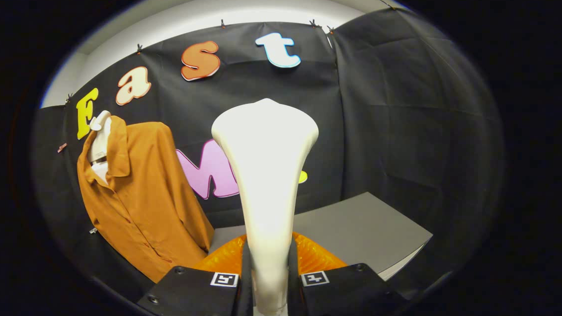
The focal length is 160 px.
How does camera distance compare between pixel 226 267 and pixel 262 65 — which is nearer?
pixel 226 267

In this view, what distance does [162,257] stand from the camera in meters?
0.281

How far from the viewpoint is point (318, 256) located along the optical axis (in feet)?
0.284

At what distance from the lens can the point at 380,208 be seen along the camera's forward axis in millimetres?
401

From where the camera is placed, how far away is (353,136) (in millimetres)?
854

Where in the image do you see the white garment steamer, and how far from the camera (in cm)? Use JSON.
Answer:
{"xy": [265, 176], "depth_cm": 11.5}

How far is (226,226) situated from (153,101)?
0.875 metres

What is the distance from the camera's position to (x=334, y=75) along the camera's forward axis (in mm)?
789

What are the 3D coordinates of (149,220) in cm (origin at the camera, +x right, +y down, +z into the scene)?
(-31.7, 17.4, 26.9)

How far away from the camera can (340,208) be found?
45.5 cm

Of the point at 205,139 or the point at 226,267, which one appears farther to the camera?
the point at 205,139

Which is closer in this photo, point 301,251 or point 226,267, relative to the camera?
point 226,267

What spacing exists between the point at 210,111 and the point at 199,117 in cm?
6.1

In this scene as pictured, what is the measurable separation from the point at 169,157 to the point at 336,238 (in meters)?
0.446

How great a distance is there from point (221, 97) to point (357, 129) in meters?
0.734

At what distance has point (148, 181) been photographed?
0.266 m

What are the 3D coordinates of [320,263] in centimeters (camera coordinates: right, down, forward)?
(2.6, 7.4, 7.9)

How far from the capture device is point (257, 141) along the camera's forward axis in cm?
12.1

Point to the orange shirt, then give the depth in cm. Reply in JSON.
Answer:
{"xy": [140, 200], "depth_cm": 26.2}
